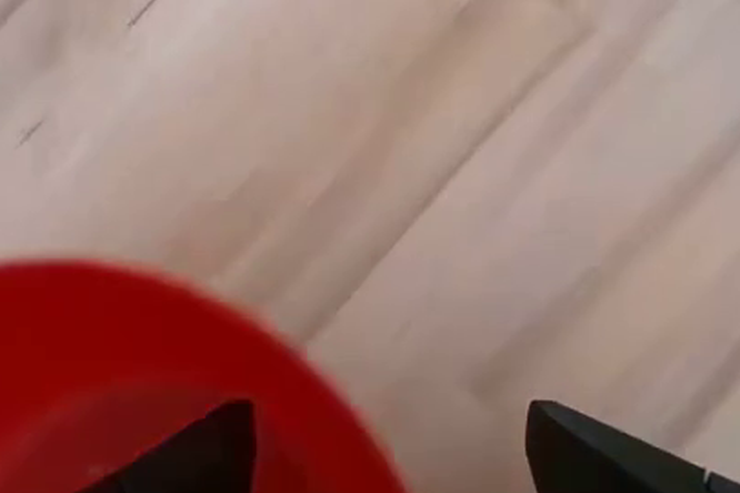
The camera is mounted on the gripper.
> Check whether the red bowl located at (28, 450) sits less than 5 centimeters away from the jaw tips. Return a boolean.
False
